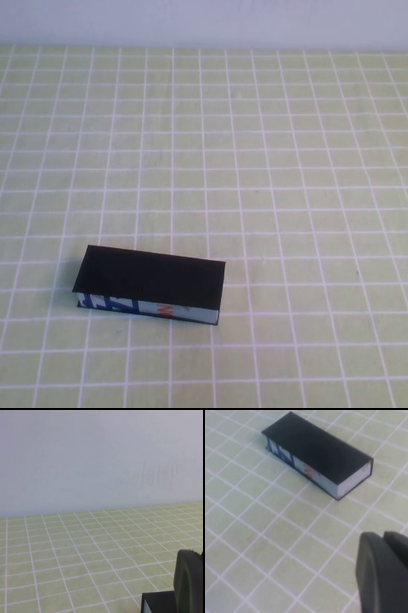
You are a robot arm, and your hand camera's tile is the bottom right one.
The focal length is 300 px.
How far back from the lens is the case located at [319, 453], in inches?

17.2

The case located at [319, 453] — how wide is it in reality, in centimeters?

7.4

